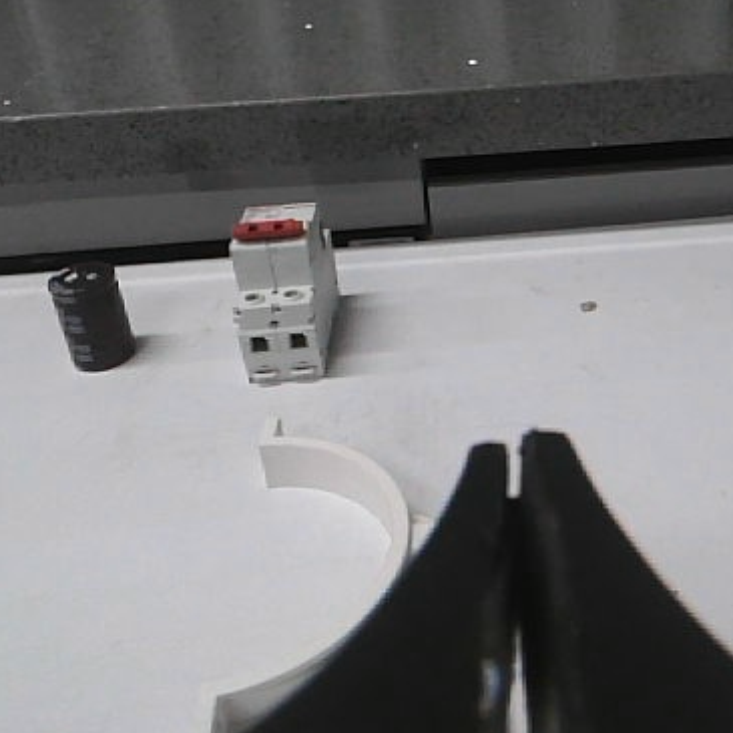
The overall length of the capacitor works out to 5.3 cm.
From the viewpoint of this photo, the capacitor is 47.2 cm away.
